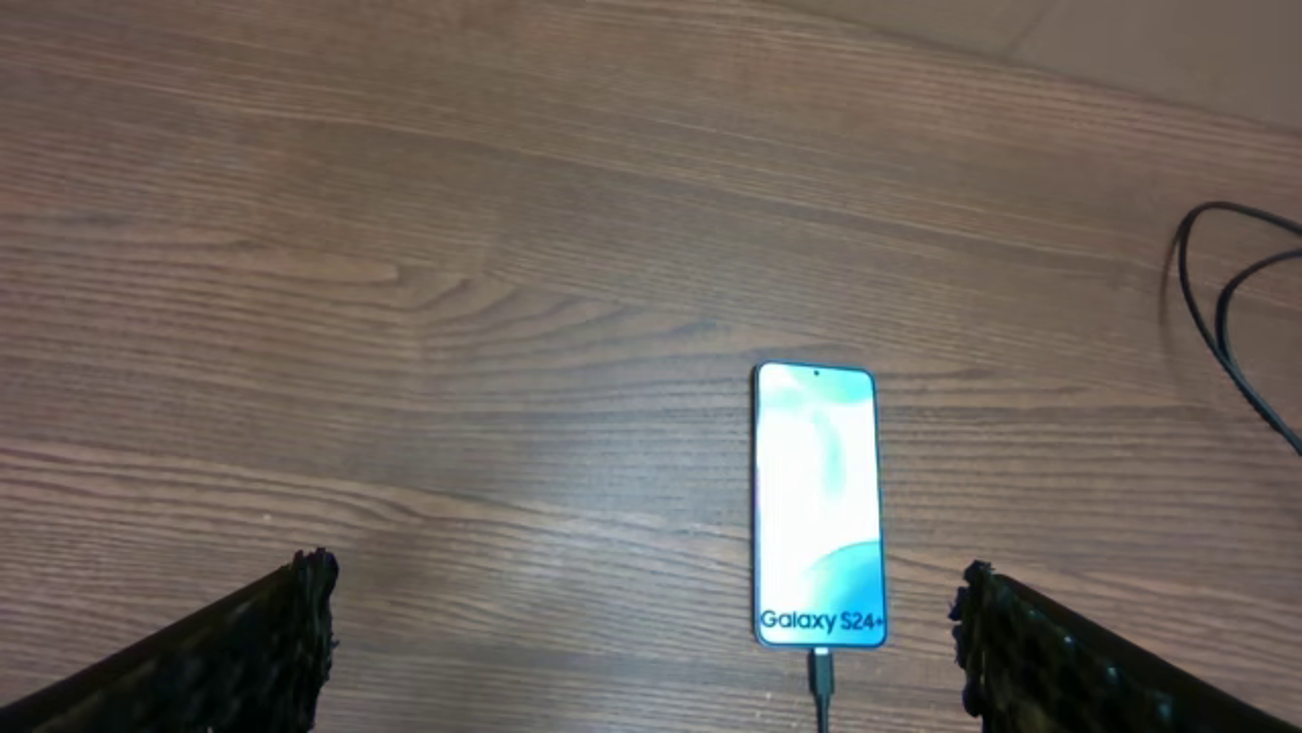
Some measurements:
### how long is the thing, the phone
About 15.6 cm, I think.

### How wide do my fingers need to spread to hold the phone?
roughly 7.3 cm

